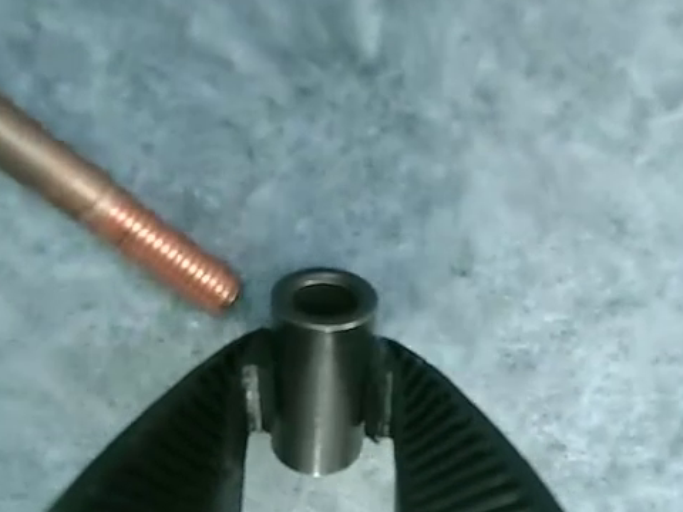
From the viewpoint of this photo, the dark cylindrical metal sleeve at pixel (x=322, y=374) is 11.0 centimeters away.
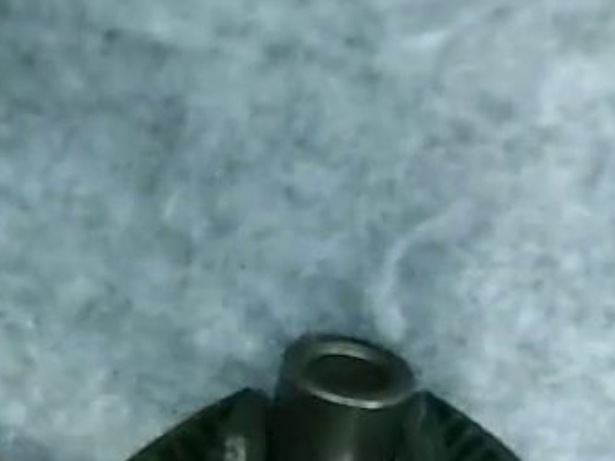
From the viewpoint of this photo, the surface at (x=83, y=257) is 11.2 centimeters away.
